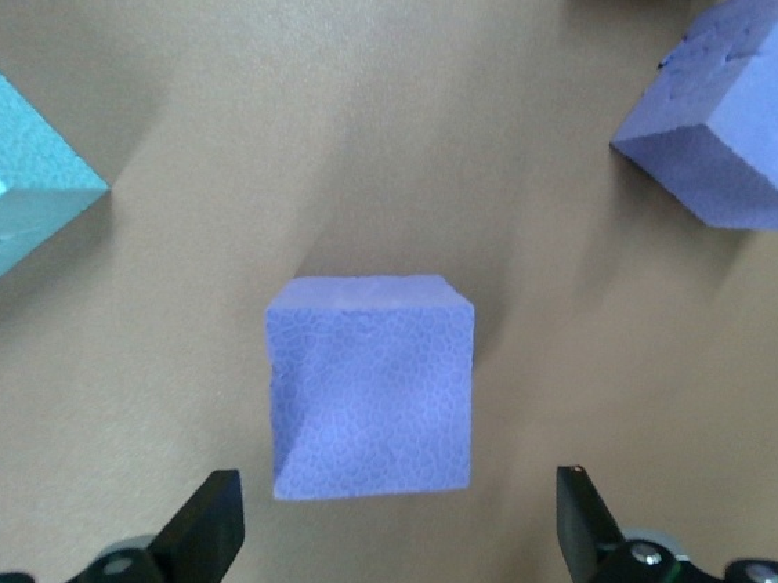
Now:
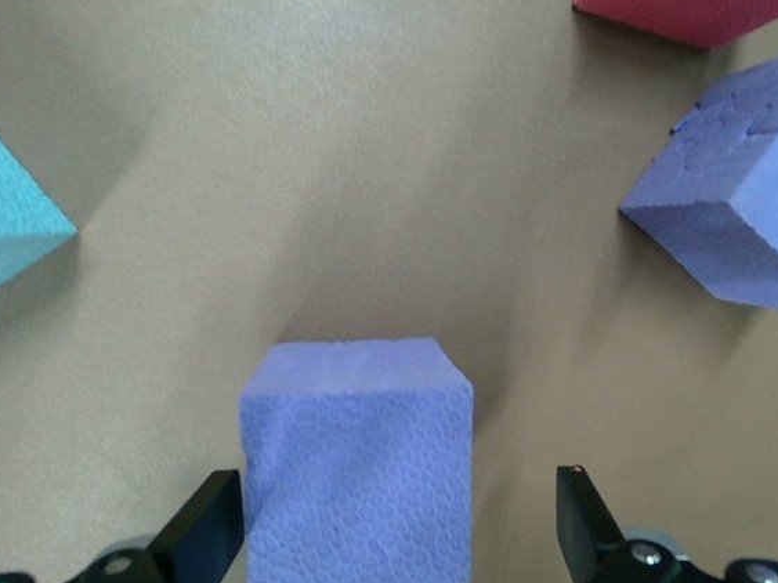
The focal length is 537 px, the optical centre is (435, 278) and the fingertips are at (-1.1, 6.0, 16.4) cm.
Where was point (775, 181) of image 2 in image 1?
[752, 101]
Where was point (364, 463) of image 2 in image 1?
[376, 372]
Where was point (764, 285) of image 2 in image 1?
[748, 205]
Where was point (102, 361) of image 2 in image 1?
[141, 306]
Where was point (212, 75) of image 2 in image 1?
[220, 34]
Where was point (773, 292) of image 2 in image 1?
[756, 211]
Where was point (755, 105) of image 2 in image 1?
[734, 32]
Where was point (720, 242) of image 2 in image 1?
[704, 166]
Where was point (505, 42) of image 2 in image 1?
out of view
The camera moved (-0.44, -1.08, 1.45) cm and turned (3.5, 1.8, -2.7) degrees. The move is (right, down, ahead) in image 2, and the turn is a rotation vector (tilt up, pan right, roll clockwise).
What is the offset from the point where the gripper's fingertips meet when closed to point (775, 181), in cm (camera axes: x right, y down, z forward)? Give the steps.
In image 1: (752, 101)
Lens distortion: small
With the camera's turn undone = (752, 101) rotated by (-3.5, -1.8, 2.7) degrees = (731, 154)
Parallax in x = 731 - 775 = -44 px
Pixels from centre = 731 - 435 = 296 px
Depth = (focal length * move right - pixels from centre * move ahead) / parallax = (537 * (-0.44) - 296 * 1.45) / (-44) = (-236.28 - 429.2) / (-44) = -665.48 / (-44) = 15.1 cm
Right of the camera ~ 9.7 cm
Down from the camera ~ -2.8 cm
From the fingertips = (right, down, depth) - fingertips = (9.7, -2.8, 15.1) - (-1.1, 6.0, 16.4) = (10.8, -8.8, -1.3) cm
Would the fingertips close on that exact spot? no
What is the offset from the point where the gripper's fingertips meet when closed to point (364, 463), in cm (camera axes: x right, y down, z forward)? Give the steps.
In image 1: (376, 372)
Lens distortion: small
With the camera's turn undone = (376, 372) rotated by (-3.5, -1.8, 2.7) degrees = (353, 403)
Parallax in y = 403 - 463 = -60 px
Pixels from centre = 403 - 278 = 125 px
Depth = (focal length * move down - pixels from centre * move ahead) / parallax = (537 * (-1.08) - 125 * 1.45) / (-60) = (-579.96 - 181.25) / (-60) = -761.21 / (-60) = 12.7 cm
Right of the camera = (x - centre x) * depth / focal length = (364 - 435) * 12.7 / 537 = -1.7 cm
Down from the camera = (y - centre y) * depth / focal length = (463 - 278) * 12.7 / 537 = 4.4 cm
From the fingertips = (right, down, depth) - fingertips = (-1.7, 4.4, 12.7) - (-1.1, 6.0, 16.4) = (-0.6, -1.6, -3.7) cm
Would the fingertips close on that exact spot? no
